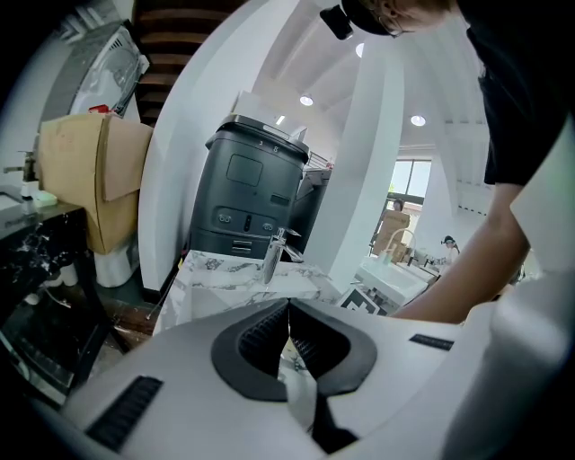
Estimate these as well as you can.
Question: how much behind the spot at pixel x=199, y=283 is the spot at pixel x=314, y=121
A rough figure will do. Tell me briefly.
Answer: The spot at pixel x=314, y=121 sits 3773 millimetres further back.

Question: In this picture, how far from the camera is the spot at pixel x=312, y=184? A rough figure will do. Tell me briefly.
Answer: About 1005 millimetres.

Question: Please give distance of the spot at pixel x=411, y=243 from the spot at pixel x=394, y=140. A rough figure will do. Tell me briefly.
Answer: I get 5032 millimetres.

Question: I'm trying to tell which is farther from the camera, the spot at pixel x=292, y=105 or the spot at pixel x=220, y=197. Tell me briefly.
Answer: The spot at pixel x=292, y=105 is more distant.

Question: Could you work out the distance between the spot at pixel x=220, y=197 and the spot at pixel x=312, y=184? A rough figure will do. Tell me briefly.
Answer: Estimated: 683 millimetres.

Question: distance camera the spot at pixel x=394, y=140
A rough figure will do. Tell me briefly.
Answer: It's roughly 489 millimetres from the lens.

Question: camera to the spot at pixel x=411, y=243 distance pls
A rough figure will do. Tell me briefly.
Answer: Depth: 3734 millimetres.

Question: How distant is the spot at pixel x=292, y=105 from the spot at pixel x=314, y=121? A rough figure will do. Tell me briefly.
Answer: approx 992 millimetres

